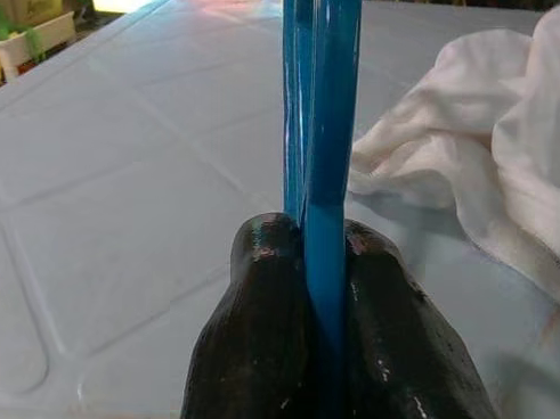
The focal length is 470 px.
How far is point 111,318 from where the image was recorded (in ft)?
0.60

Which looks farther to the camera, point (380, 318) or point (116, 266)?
point (116, 266)

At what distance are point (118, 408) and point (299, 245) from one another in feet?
0.36

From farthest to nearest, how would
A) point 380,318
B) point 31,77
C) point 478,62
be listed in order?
point 31,77
point 478,62
point 380,318

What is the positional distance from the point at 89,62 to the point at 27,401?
37.1 centimetres

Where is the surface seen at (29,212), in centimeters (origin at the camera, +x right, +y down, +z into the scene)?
(-12.9, 0.1, 24.2)

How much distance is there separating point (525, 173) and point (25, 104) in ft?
1.14

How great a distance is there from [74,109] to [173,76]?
0.10 metres

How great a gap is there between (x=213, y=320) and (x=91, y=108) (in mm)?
333

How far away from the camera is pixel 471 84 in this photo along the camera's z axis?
0.753ft

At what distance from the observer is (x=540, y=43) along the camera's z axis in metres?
0.24

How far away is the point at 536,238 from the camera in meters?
0.19

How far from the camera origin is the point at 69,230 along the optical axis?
0.23 meters

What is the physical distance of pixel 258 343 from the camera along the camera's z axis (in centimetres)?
6.1

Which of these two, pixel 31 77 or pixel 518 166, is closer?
pixel 518 166

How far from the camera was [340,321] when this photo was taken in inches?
2.70

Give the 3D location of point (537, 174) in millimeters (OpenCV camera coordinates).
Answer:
(116, -16, 207)

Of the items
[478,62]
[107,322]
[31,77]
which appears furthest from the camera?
[31,77]

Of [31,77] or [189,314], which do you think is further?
[31,77]

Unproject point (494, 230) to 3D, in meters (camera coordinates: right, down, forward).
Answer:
(0.092, 0.009, 0.199)

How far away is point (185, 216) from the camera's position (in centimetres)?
24.2

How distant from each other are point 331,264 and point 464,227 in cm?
15.3

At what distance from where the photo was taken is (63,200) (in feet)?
0.82
